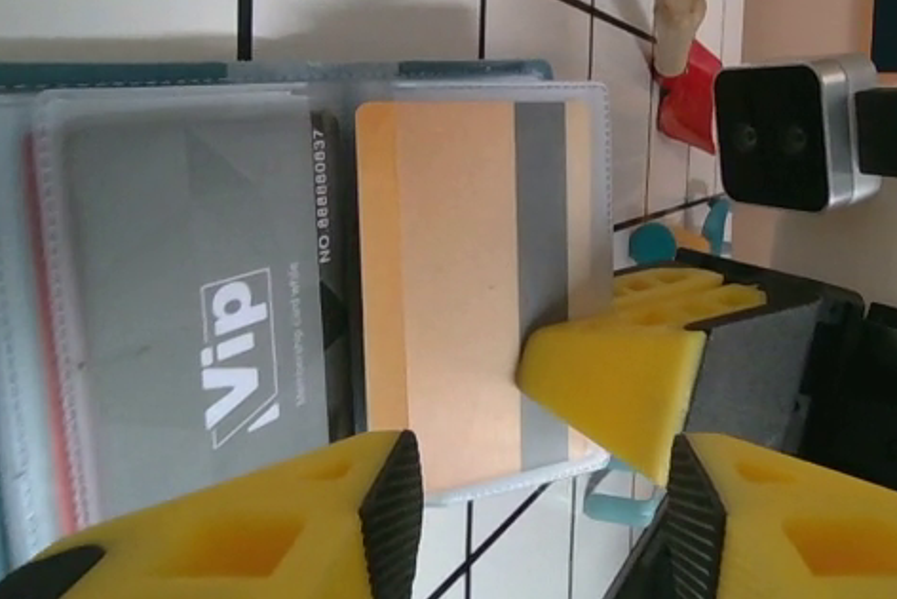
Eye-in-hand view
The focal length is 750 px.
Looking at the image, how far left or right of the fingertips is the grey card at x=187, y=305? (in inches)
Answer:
left 2.4 inches
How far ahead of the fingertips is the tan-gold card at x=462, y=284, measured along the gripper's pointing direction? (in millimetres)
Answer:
69 millimetres
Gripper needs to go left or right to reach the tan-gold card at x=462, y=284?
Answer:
left
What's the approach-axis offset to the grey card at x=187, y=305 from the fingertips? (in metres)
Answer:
0.035 metres
